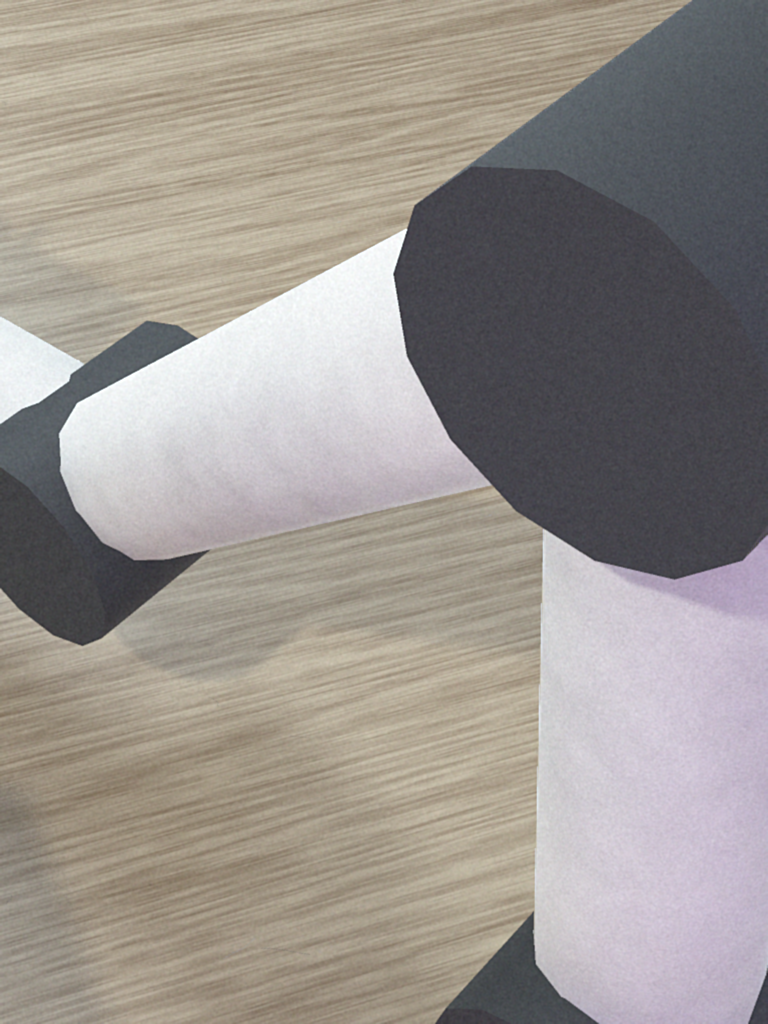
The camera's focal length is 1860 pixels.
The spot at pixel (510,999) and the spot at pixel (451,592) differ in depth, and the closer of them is the spot at pixel (510,999).
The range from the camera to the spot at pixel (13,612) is 69 cm.
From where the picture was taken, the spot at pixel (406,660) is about 68 cm away.
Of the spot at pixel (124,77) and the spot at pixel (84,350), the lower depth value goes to the spot at pixel (84,350).
